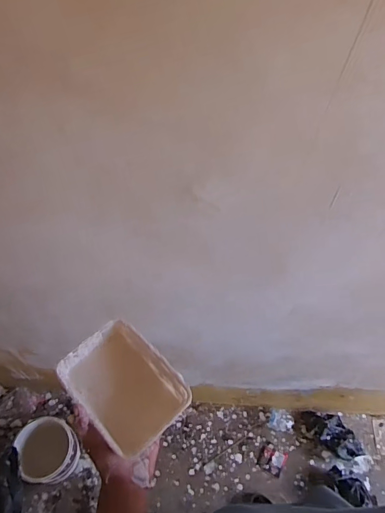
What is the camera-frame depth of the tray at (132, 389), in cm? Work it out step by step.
Edges: (80, 344), (164, 432)
Real size across the line of sight ~ 16.8 cm
Apparent size = sqrt((164 - 80)**2 + (432 - 344)**2) = 122 px
Focal length ~ 390 px
Depth = focal length * real size / apparent size = 390 * 16.8 / 122 = 53.7 cm
